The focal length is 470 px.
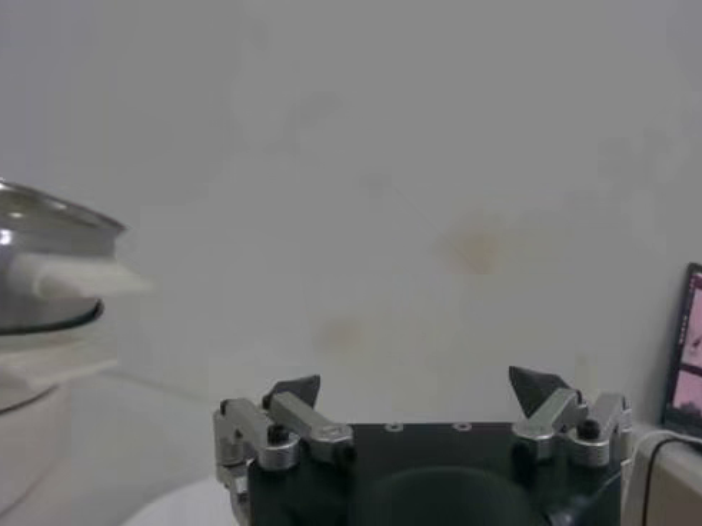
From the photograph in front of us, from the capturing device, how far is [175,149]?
27.21 inches

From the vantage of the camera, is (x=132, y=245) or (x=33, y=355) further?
(x=132, y=245)

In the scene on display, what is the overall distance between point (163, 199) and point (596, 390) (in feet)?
2.316

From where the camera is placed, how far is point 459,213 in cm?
68.7

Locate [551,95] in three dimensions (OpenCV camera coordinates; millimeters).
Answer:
(304, -255, 691)

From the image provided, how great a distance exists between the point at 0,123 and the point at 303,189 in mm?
418

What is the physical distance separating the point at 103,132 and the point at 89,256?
16.33 inches

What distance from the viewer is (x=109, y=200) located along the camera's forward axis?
69.2 centimetres

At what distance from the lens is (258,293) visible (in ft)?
2.229

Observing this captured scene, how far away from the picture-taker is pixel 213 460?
51.9 centimetres

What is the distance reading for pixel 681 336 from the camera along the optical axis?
26.98 inches

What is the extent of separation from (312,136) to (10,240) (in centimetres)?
44.3

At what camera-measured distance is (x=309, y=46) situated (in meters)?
0.684

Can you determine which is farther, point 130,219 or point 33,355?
point 130,219

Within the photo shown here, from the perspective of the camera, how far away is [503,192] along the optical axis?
27.12 inches

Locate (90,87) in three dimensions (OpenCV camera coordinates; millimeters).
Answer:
(-361, -244, 695)

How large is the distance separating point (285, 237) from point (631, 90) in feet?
1.893

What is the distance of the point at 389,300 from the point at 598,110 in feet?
1.426

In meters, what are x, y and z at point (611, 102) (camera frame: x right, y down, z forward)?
(0.402, -0.249, 0.694)

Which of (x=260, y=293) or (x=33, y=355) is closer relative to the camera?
(x=33, y=355)

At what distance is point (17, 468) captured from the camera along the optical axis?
0.352m
